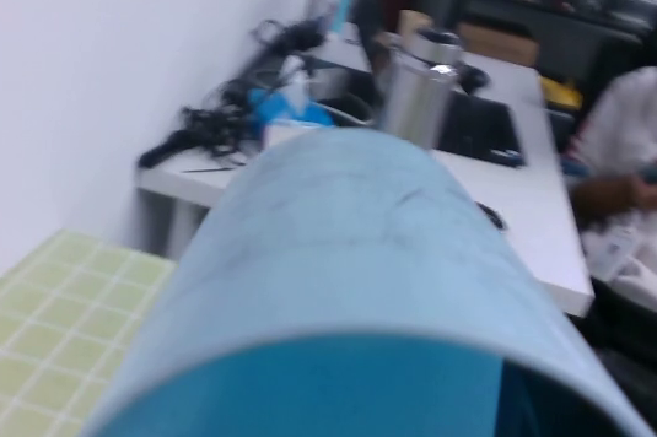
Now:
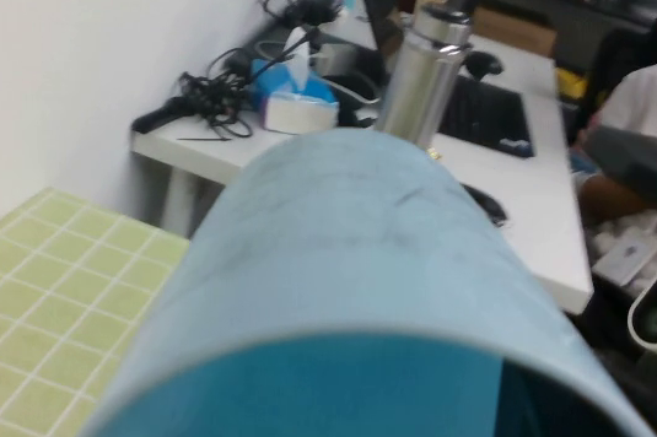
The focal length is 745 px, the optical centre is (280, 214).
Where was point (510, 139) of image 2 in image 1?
[501, 149]
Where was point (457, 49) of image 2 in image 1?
[449, 68]
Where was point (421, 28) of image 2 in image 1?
[415, 50]
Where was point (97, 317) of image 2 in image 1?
[120, 351]
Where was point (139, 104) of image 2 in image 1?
[143, 141]
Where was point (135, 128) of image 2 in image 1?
[141, 163]
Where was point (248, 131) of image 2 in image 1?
[249, 160]
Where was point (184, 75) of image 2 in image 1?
[185, 109]
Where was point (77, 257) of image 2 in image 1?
[95, 293]
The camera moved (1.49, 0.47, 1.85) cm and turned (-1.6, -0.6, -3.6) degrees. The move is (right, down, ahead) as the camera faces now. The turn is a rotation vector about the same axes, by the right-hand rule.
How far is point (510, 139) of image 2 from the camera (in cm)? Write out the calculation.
In image 1: (501, 149)
Lens distortion: small
With the camera's turn undone = (501, 149) rotated by (1.6, 0.6, 3.6) degrees = (514, 142)
Parallax in x = 514 - 510 = 4 px, too small to triangulate
Estimated depth ≈ 104.5 cm
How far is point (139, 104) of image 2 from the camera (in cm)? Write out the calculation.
In image 1: (143, 141)
Lens distortion: small
With the camera's turn undone = (143, 141) rotated by (1.6, 0.6, 3.6) degrees = (156, 112)
Parallax in x = 156 - 139 = 17 px
Pixels from centre = 156 - 280 = -124 px
Depth = (focal length * move right - pixels from centre * move ahead) / parallax = (745 * 1.49 - (-124) * 1.85) / 17 = (1110.05 - (-229.4)) / 17 = 1339.45 / 17 = 78.8 cm
